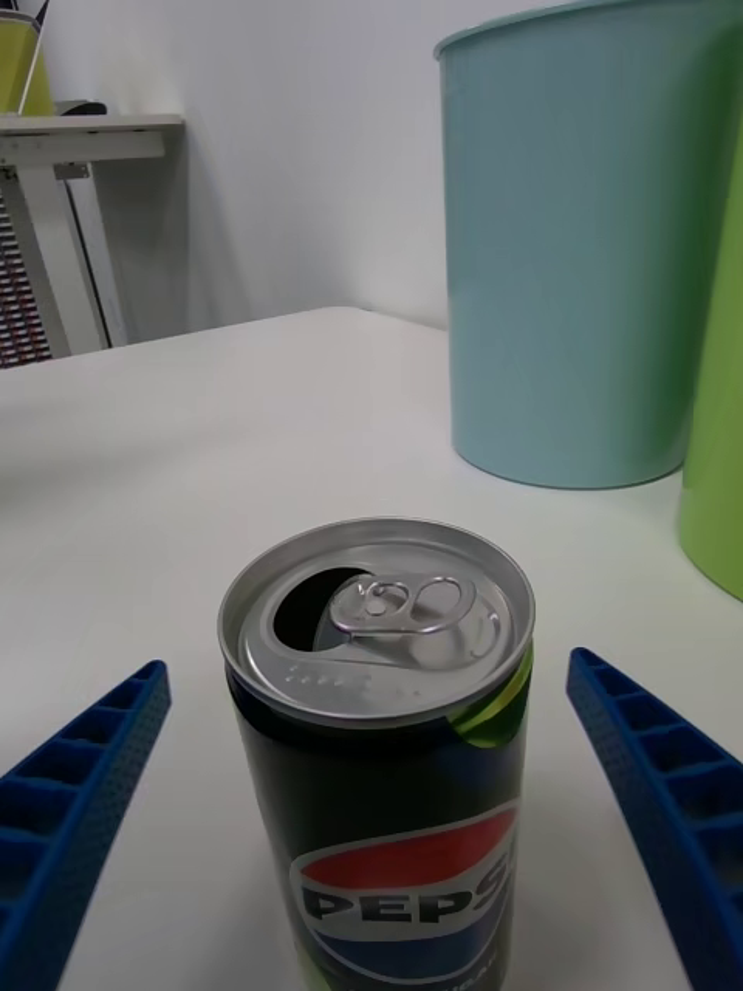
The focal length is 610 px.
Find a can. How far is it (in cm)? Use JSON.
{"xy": [376, 728], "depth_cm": 8.0}
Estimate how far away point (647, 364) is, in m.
0.303
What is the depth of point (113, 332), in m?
2.807
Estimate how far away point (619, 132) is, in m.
0.253
